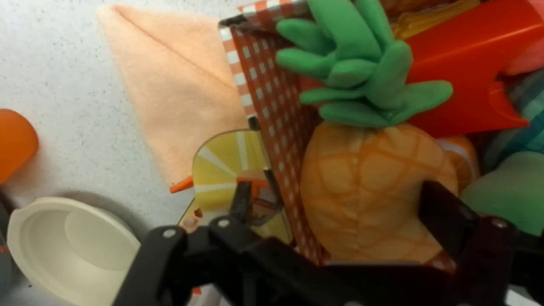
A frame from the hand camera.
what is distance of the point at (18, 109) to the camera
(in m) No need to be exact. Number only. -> 0.29
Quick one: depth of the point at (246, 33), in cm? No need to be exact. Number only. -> 15
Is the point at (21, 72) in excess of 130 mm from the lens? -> Yes.
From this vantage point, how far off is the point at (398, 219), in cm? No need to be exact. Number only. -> 16
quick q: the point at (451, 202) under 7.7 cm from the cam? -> No.
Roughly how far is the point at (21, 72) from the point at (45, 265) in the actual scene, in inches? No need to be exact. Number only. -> 8
